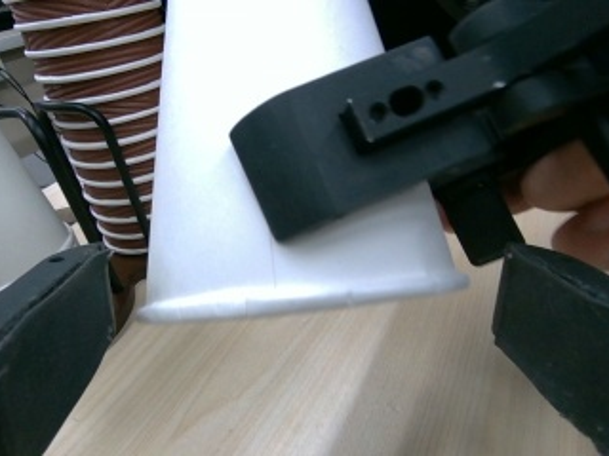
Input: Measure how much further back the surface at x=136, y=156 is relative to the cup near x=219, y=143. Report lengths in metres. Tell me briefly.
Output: 0.185 m more distance.
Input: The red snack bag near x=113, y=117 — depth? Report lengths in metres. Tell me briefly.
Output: I don't see the red snack bag anywhere in the frame.
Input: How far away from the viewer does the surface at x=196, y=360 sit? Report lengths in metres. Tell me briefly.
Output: About 0.230 m.
